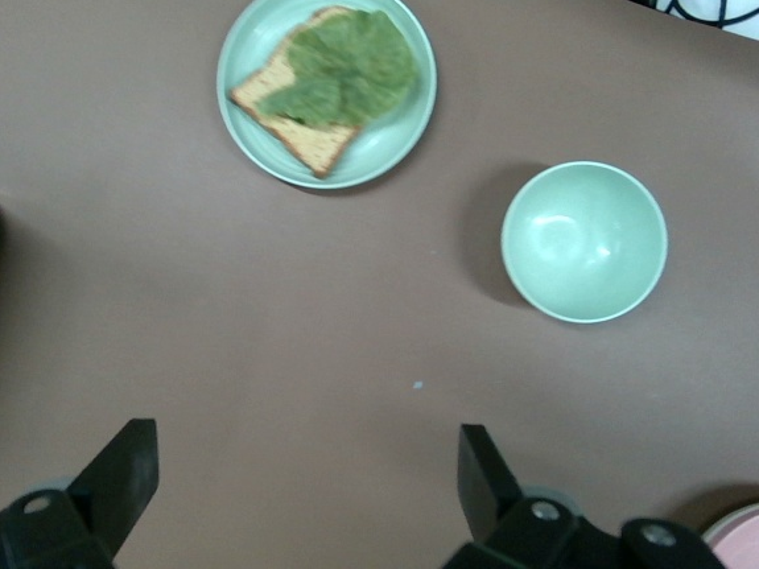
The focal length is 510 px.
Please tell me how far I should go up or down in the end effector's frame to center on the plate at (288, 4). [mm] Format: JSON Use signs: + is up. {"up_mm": 273}
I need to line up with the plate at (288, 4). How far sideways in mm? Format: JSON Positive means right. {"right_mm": -40}
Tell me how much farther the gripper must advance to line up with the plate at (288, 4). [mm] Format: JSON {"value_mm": 342}
